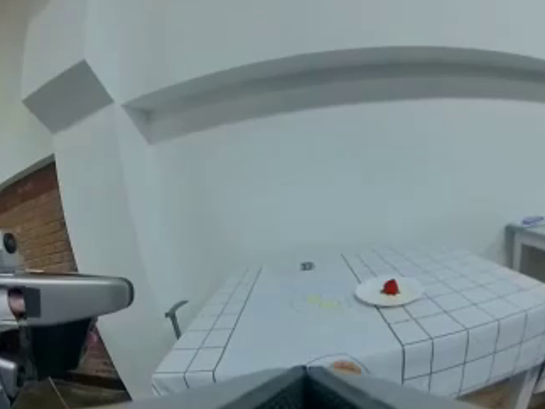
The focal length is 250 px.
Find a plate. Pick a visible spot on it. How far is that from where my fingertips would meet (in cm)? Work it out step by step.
Where the fingertips would meet: pixel (293, 359), depth ~ 10.7 cm
Plate: pixel (368, 293), depth ~ 56.0 cm
Forward = object depth - fingertip depth = 56.0 - 10.7 = 45.3 cm
Right of the fingertips ~ 14.2 cm
Down from the fingertips ~ 6.9 cm
Total distance = sqrt(forward**2 + right**2 + down**2) = sqrt(45.3**2 + 14.2**2 + 6.9**2) = 48.0 cm
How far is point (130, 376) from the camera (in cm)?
89.9
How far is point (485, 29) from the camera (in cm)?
63.3
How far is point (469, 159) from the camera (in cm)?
88.5
